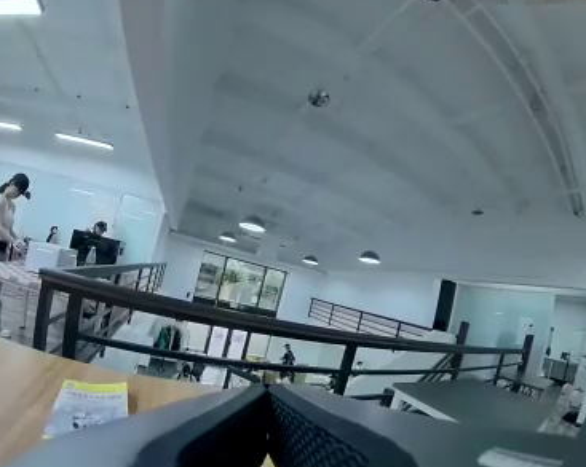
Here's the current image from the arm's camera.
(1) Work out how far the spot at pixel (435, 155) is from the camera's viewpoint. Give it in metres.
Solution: 3.608 metres
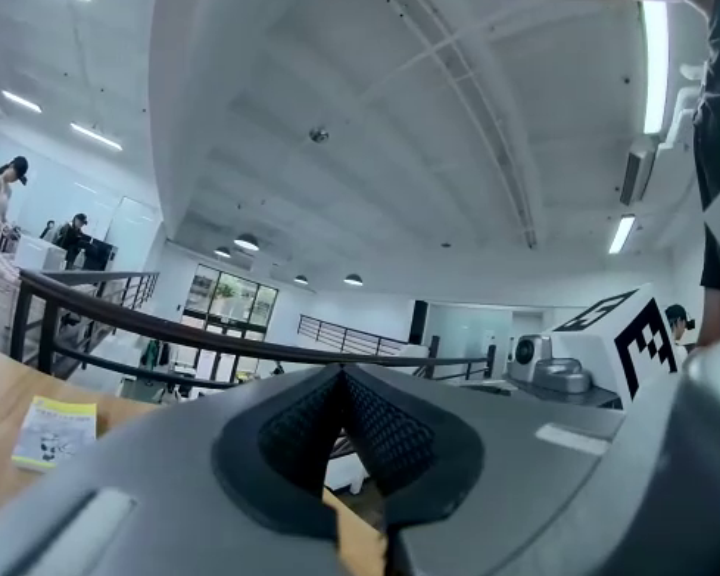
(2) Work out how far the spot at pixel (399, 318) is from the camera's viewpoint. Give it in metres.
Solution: 6.696 metres
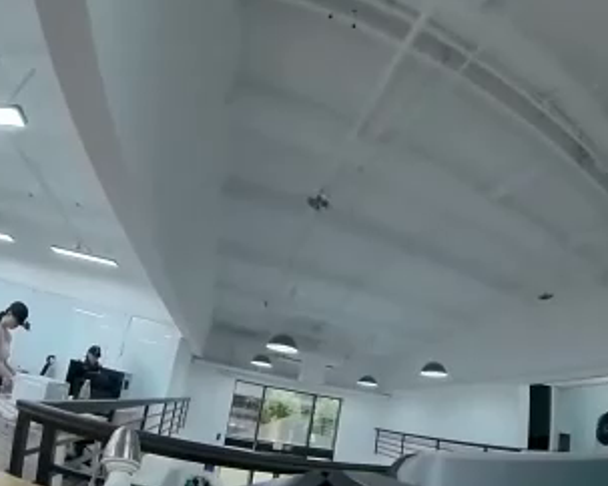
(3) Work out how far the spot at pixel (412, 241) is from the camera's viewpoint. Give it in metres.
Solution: 4.120 metres
